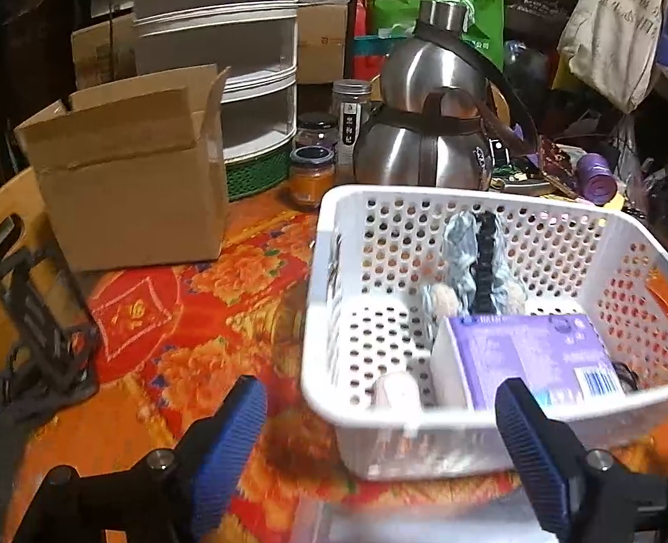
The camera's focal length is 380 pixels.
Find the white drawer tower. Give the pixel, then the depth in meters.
(217, 30), 0.375m
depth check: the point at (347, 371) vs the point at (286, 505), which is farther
The point at (347, 371)
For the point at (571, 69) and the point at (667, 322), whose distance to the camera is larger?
The point at (571, 69)
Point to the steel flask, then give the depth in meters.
(428, 130), 0.361m
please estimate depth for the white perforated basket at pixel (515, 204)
About 0.301m
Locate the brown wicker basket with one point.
I'd need a view that shows the brown wicker basket, and this one doesn't.
